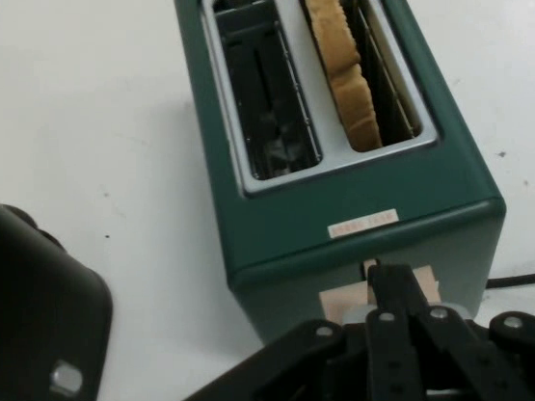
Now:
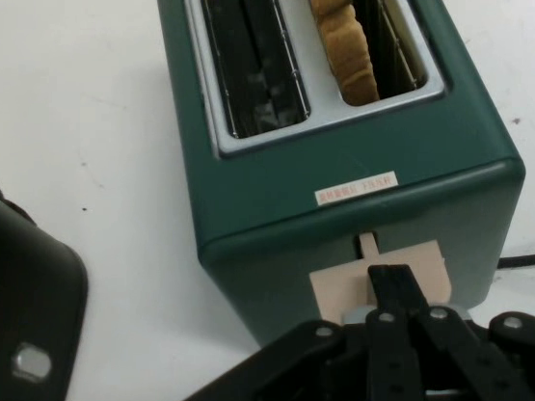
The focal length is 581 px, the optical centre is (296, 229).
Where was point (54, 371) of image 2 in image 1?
[85, 386]
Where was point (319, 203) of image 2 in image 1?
[331, 236]
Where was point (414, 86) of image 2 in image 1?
[411, 133]
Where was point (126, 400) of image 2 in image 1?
out of view
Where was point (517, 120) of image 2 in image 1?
[502, 154]
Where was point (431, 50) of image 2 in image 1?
[424, 103]
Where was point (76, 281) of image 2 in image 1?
[102, 303]
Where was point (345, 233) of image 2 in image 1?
[353, 261]
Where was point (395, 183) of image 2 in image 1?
[396, 219]
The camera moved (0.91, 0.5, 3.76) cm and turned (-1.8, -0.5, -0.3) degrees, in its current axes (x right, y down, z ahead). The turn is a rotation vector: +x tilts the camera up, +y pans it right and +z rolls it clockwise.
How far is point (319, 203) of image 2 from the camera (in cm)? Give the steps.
Match in image 1: (331, 236)
Lens distortion: small
Corrected for the turn = (331, 236) rotated by (1.8, 0.5, 0.3) degrees = (336, 218)
Disparity in x = 336 - 319 = 17 px
Pixels from centre = 336 - 296 = 40 px
Depth = (focal length · move right - pixels from centre · move ahead) / disparity = (581 · 0.91 - 40 · 3.76) / 17 = (528.71 - 150.4) / 17 = 378.31 / 17 = 22.3 cm
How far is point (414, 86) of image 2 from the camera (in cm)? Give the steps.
Match in image 1: (411, 133)
Lens distortion: small
Corrected for the turn = (411, 133) rotated by (1.8, 0.5, 0.3) degrees = (418, 115)
Disparity in y = 115 - 86 = 29 px
Pixels from centre = 115 - 229 = -114 px
Depth = (focal length · move down - pixels from centre · move ahead) / disparity = (581 · 0.5 - (-114) · 3.76) / 29 = (290.5 - (-428.64)) / 29 = 719.14 / 29 = 24.8 cm
